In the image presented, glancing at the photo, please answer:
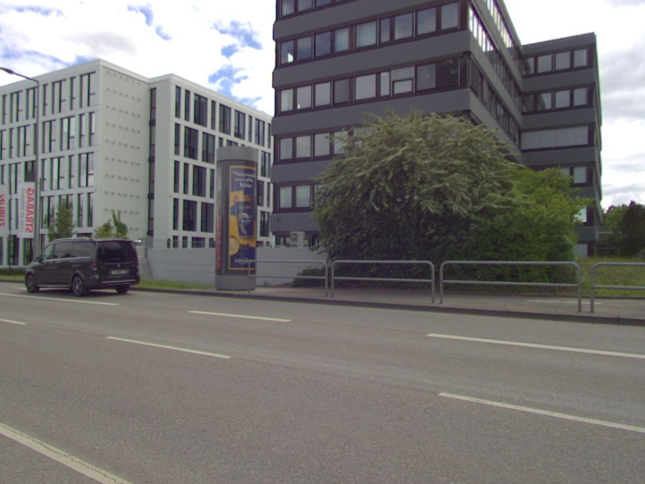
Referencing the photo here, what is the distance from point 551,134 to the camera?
164 feet

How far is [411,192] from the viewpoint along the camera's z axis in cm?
1684

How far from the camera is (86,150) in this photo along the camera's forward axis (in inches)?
1823

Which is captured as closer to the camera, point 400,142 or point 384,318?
point 384,318

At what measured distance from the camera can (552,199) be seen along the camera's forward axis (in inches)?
636

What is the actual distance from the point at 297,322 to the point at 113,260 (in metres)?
8.24

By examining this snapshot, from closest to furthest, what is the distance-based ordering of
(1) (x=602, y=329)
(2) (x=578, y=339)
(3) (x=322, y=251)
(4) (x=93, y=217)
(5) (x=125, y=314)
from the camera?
(2) (x=578, y=339), (1) (x=602, y=329), (5) (x=125, y=314), (3) (x=322, y=251), (4) (x=93, y=217)

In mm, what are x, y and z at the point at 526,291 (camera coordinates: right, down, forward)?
(5390, 1292, 14923)

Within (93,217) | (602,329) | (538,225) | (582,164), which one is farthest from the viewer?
(582,164)

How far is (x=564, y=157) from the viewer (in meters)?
49.4

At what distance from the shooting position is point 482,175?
56.4ft

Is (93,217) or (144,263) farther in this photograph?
(93,217)

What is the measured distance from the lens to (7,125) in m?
51.9

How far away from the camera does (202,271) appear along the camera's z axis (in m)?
25.9

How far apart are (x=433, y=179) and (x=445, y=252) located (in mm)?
2387

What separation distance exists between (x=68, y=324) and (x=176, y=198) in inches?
1614

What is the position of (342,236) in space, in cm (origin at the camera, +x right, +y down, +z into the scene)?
(72, -20, 2058)

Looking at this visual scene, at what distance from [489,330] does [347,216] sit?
36.0 feet

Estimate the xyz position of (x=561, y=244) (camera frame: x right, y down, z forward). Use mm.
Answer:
(6384, 63, 15118)

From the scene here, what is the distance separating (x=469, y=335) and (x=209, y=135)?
1959 inches

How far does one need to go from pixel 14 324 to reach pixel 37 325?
73 cm

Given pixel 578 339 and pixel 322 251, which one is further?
pixel 322 251

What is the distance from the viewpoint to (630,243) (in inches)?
1633
